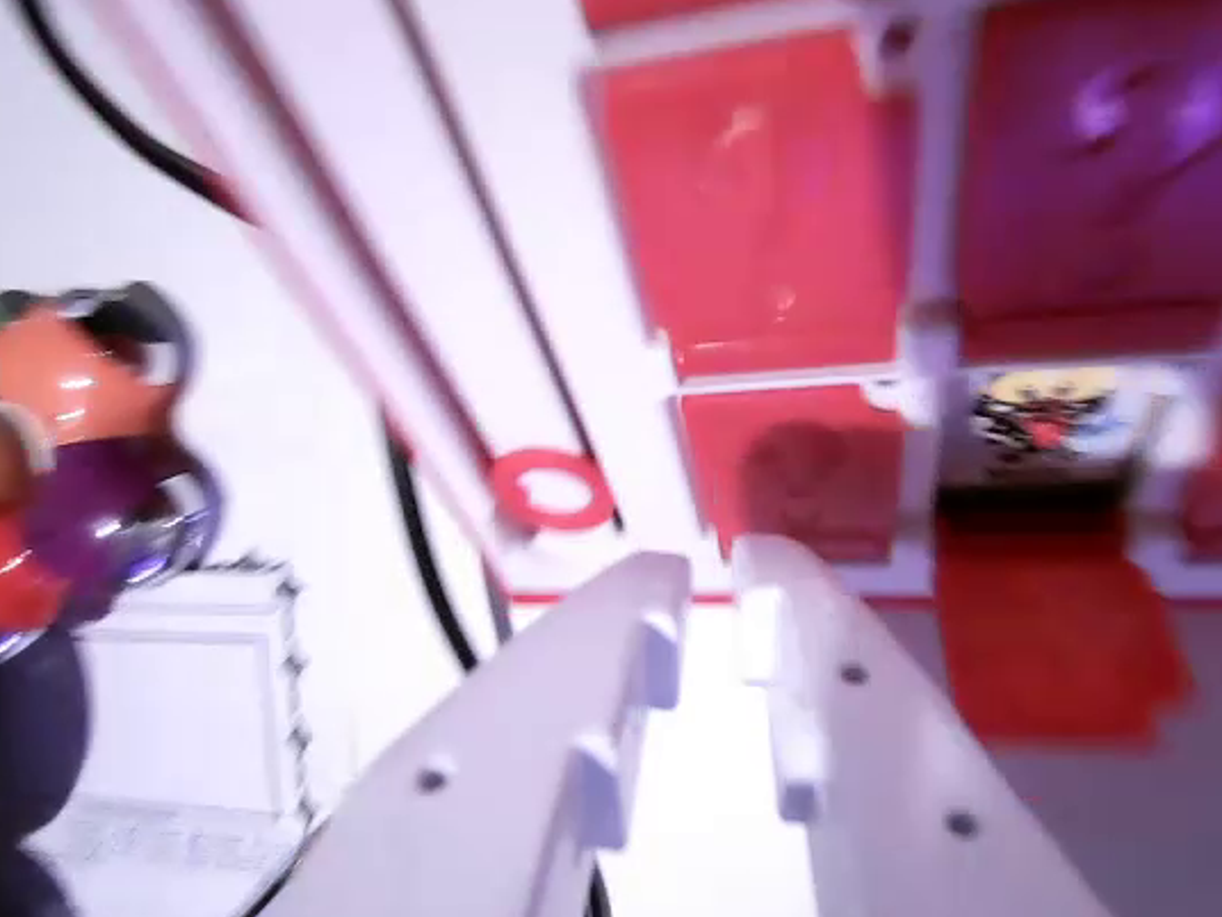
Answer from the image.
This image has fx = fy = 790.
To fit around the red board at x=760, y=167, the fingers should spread 2.7 cm.
